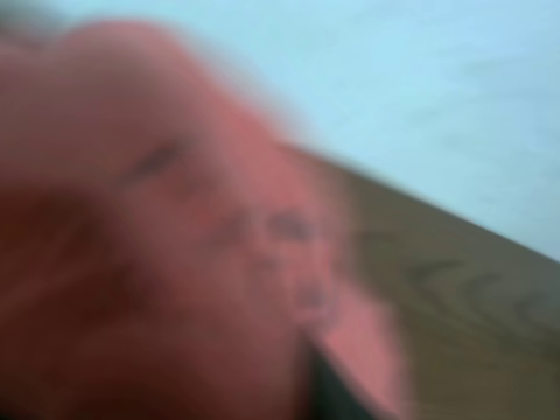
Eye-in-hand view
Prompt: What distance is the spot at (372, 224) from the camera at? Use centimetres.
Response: 38.9 centimetres

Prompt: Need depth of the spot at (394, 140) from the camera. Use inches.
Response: 14.1 inches

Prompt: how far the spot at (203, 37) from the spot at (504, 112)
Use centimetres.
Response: 25.3 centimetres

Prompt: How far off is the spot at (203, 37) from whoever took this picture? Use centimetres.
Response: 25.7 centimetres

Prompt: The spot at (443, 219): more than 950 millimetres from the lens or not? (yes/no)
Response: No

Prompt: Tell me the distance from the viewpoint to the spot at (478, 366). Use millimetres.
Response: 401 millimetres

